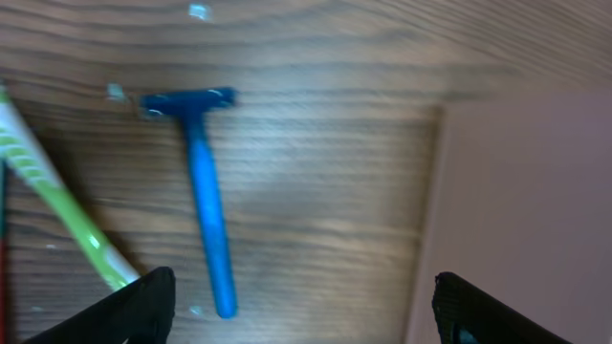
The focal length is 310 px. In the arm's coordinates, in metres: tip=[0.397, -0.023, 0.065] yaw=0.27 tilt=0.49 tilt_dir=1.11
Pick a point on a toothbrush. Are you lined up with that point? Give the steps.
Toothbrush: at (22, 151)
Spot straight below the gripper: (257, 220)
Offset right in the image: about -0.098 m
Offset up in the image: about 0.039 m
Image right, in the arm's axes = (cos(yaw), sin(yaw)) = (cos(0.27), sin(0.27)) = (0.964, 0.267)
Image up, in the arm's axes = (-sin(yaw), cos(yaw)) = (-0.267, 0.964)
Move = offset right * image right + offset up * image up = -0.098 * (0.964, 0.267) + 0.039 * (-0.267, 0.964) = (-0.105, 0.011) m
Target = tip + move = (0.397, -0.023) + (-0.105, 0.011) = (0.292, -0.012) m
Length of the move = sqrt((-0.105)^2 + 0.011^2) = 0.106 m
Lined up (within 0.02 m)? 0.106 >= 0.02, so no
